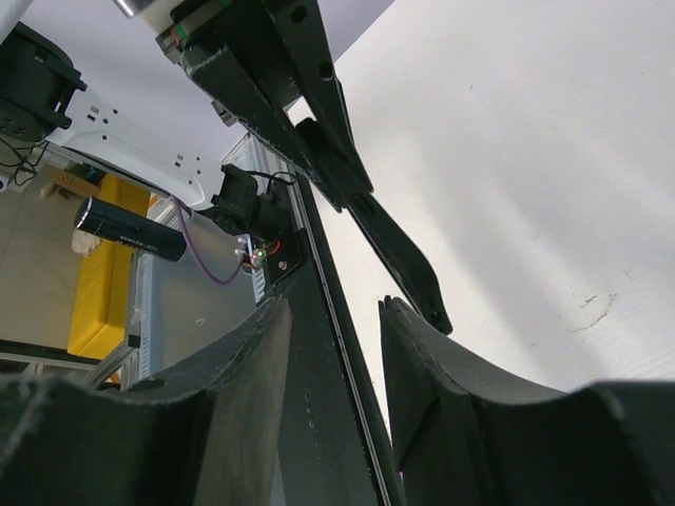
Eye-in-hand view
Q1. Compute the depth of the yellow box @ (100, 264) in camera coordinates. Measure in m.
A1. About 2.518 meters.

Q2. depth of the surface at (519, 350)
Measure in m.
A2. About 0.369 meters.

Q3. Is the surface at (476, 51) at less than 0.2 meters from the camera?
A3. No.

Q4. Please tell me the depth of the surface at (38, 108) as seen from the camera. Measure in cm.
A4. About 40.3 centimeters.

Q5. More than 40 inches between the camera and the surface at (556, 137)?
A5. No.

